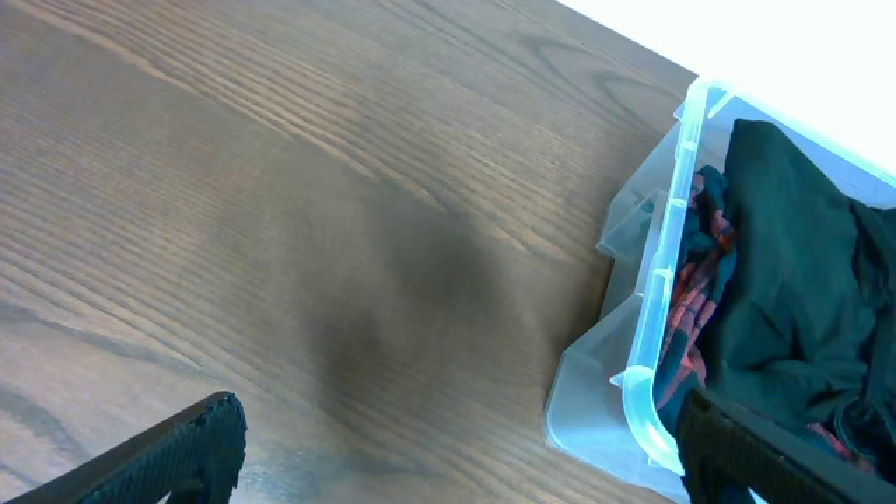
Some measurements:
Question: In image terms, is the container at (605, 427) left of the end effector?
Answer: Nope

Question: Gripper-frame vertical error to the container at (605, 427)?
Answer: Down 12.5 cm

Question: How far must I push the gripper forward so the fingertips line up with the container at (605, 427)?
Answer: Approx. 11.2 cm

